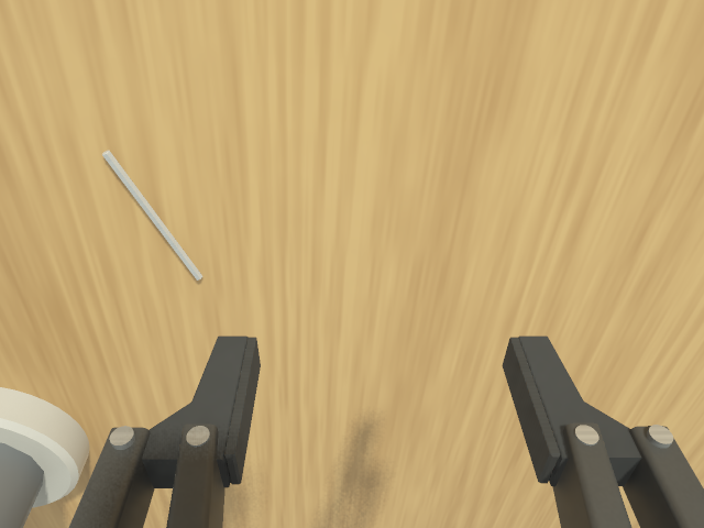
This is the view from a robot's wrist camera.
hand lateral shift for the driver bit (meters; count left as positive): 0.086
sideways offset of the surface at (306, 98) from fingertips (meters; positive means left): 0.023
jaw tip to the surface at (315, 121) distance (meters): 0.095
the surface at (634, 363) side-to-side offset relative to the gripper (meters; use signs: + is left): -0.142
